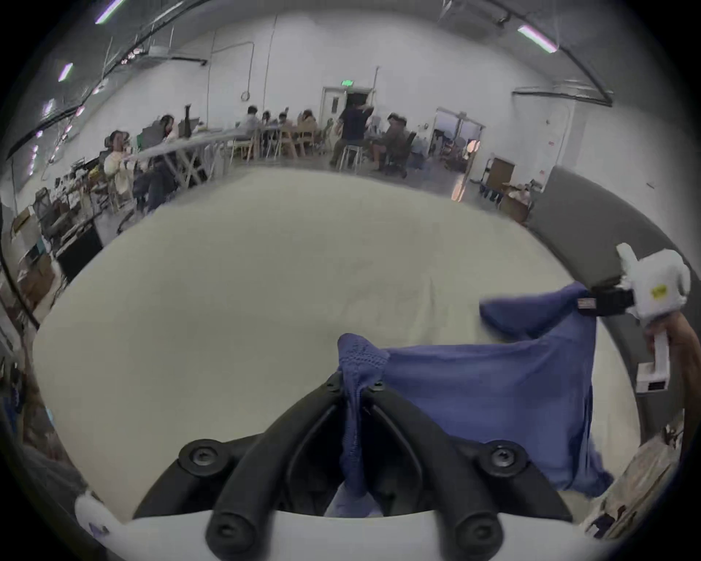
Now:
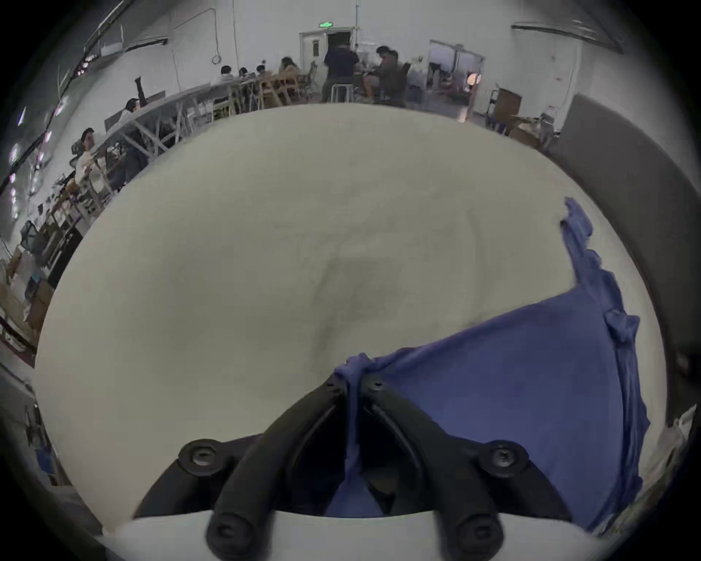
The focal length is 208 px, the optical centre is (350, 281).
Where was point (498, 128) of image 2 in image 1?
[490, 196]
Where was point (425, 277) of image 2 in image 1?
[410, 330]
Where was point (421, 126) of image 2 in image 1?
[419, 209]
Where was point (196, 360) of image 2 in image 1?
[262, 367]
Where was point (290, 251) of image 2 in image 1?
[328, 306]
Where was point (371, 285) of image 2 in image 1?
[378, 332]
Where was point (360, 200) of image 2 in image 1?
[371, 276]
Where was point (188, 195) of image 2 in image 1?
[235, 243]
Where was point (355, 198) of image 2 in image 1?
[368, 275]
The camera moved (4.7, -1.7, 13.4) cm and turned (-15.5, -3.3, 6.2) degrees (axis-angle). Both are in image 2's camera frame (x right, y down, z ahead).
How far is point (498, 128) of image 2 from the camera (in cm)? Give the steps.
Same point in image 1: (490, 196)
Lens distortion: too large to triangulate
Estimated depth ≈ 322.4 cm
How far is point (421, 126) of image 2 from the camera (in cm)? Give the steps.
Same point in image 1: (419, 209)
Lens distortion: too large to triangulate
Estimated depth ≈ 56.1 cm
